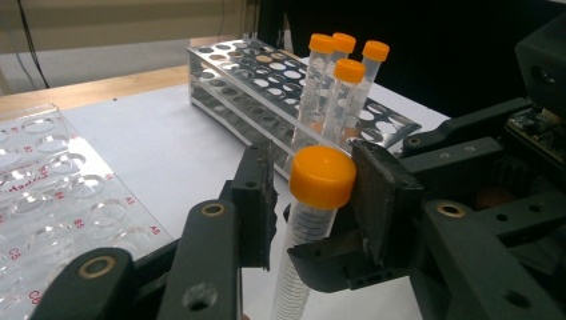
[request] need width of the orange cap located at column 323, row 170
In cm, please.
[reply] 1.9 cm.
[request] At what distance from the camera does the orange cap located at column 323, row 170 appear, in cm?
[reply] 8.7 cm.
